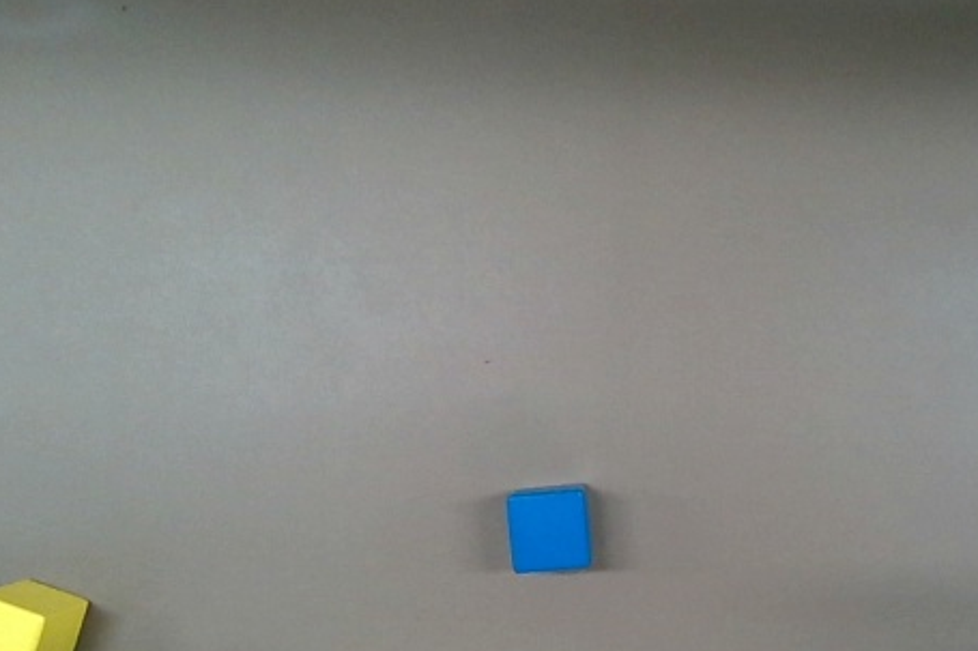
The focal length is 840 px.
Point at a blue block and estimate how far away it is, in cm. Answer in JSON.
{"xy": [547, 529], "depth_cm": 52.5}
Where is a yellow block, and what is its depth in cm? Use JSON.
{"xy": [20, 634], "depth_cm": 54.1}
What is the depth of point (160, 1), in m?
0.575
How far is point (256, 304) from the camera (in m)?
0.578
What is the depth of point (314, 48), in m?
0.571
